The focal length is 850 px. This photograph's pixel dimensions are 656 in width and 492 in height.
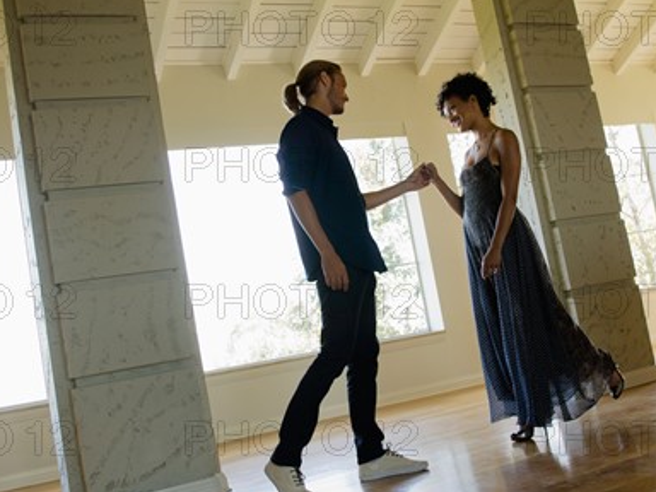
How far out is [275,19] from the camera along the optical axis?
6008 mm

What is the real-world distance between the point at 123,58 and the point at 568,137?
90.3 inches

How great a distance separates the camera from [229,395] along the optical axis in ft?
19.8

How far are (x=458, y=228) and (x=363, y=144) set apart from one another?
1.04 metres

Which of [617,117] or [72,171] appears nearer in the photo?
[72,171]

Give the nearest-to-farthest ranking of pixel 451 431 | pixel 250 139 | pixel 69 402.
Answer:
pixel 69 402
pixel 451 431
pixel 250 139

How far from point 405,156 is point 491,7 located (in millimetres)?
2625

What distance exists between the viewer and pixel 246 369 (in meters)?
6.11

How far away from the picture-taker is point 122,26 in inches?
136

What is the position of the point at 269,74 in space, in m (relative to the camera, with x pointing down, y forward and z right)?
(-1.32, 6.53, -0.45)

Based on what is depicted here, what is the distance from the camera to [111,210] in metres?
3.30

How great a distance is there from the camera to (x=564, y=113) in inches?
174

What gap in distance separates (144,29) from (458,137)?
168 inches

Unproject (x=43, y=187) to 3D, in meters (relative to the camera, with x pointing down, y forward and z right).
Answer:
(-0.22, 3.22, -1.06)

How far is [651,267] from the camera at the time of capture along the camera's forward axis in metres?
8.08

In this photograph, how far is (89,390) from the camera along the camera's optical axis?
318cm

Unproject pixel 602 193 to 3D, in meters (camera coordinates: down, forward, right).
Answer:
(-0.27, 4.45, 1.44)

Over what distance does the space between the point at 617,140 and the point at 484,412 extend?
4412 mm

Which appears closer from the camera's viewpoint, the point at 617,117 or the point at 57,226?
the point at 57,226

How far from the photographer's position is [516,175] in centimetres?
316

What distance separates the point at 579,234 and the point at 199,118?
121 inches

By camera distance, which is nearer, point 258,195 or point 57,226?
point 57,226

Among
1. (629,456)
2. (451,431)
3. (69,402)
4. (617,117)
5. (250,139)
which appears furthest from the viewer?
(617,117)
